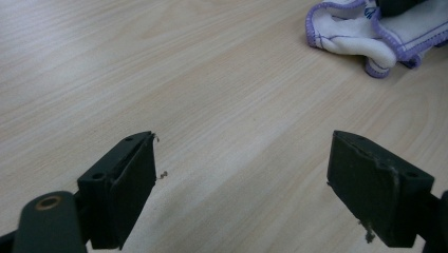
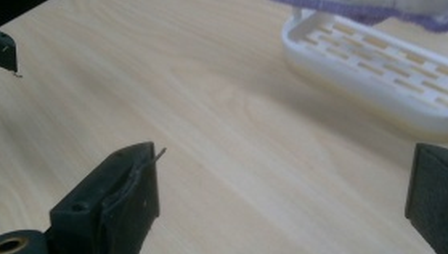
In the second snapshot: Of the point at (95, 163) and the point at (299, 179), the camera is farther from the point at (95, 163).
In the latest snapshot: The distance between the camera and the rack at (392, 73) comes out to 248 millimetres.
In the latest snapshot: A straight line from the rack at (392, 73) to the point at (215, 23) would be 190 millimetres long.
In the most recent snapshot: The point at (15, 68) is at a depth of 253 millimetres.
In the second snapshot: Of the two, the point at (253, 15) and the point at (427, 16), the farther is the point at (253, 15).
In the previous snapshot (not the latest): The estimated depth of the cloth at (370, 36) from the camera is 180 millimetres.
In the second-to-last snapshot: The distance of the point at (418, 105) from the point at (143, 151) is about 195 millimetres.
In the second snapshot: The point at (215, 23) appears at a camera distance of 367 millimetres.
